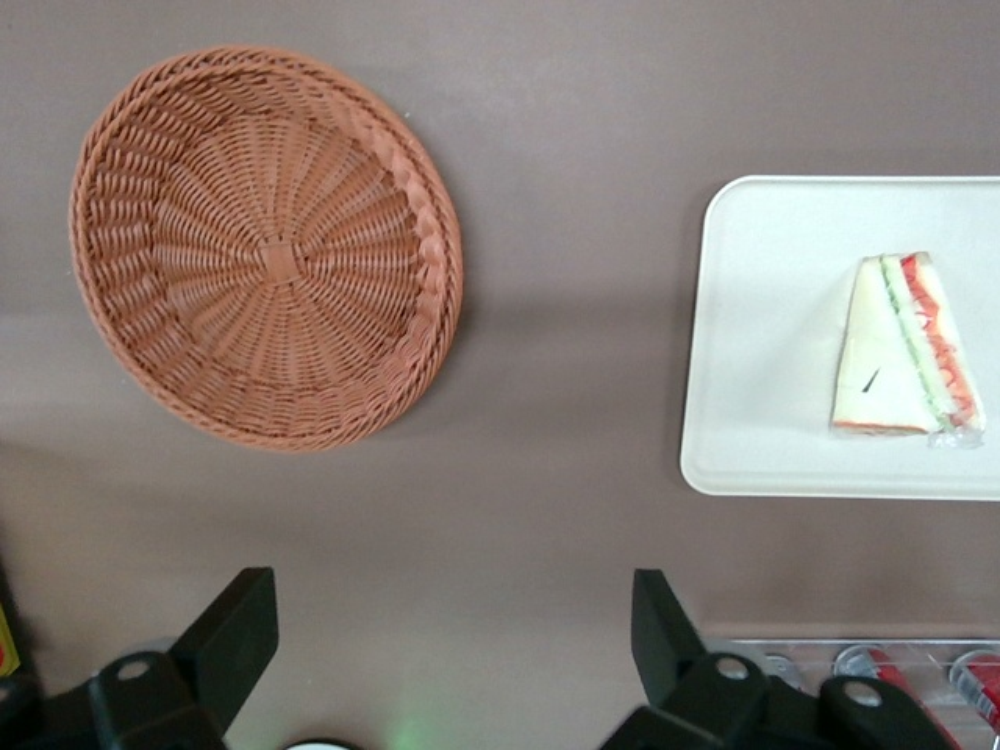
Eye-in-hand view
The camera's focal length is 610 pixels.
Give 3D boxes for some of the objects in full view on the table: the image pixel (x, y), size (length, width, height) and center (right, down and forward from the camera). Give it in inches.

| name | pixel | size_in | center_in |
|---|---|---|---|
| round wicker basket | [261, 242] | [11.1, 11.1, 2.3] | [-6.8, -3.4, 18.5] |

